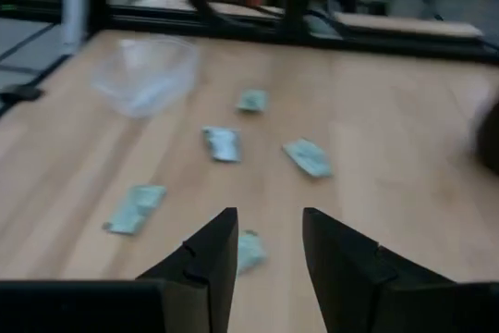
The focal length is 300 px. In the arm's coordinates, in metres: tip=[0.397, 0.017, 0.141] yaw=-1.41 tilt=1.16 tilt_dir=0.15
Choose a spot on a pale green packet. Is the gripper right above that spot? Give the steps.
Pale green packet: pixel (144, 195)
Spot straight below the gripper: below the image
Offset right in the image ≈ -0.103 m
Offset up in the image ≈ 0.128 m
Image right, in the arm's axes = (cos(yaw), sin(yaw)) = (cos(-1.41), sin(-1.41)) = (0.160, -0.987)
Image up, in the arm's axes = (-sin(yaw), cos(yaw)) = (0.987, 0.160)
Move = offset right * image right + offset up * image up = -0.103 * (0.160, -0.987) + 0.128 * (0.987, 0.160) = (0.110, 0.122) m
Goal = tip + move = (0.397, 0.017) + (0.110, 0.122) = (0.507, 0.139) m
Length of the move = sqrt(0.110^2 + 0.122^2) = 0.164 m
Lined up (within 0.02 m)? 0.164 >= 0.02, so no
